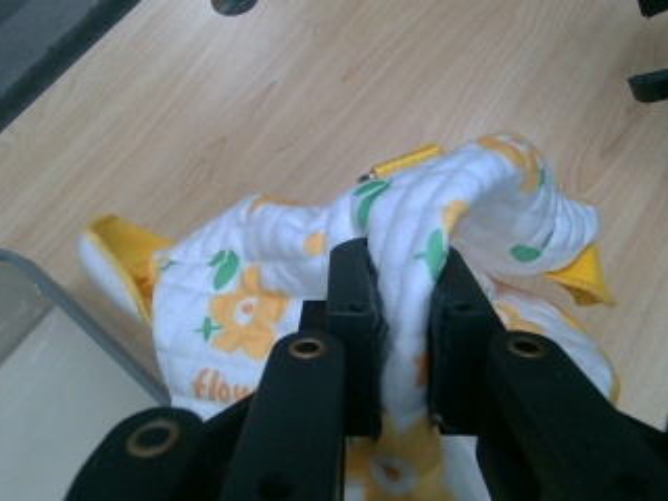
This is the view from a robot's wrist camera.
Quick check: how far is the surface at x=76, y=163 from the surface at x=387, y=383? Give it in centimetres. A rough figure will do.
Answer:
roughly 41 cm
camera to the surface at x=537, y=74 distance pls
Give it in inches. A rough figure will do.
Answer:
roughly 15 in
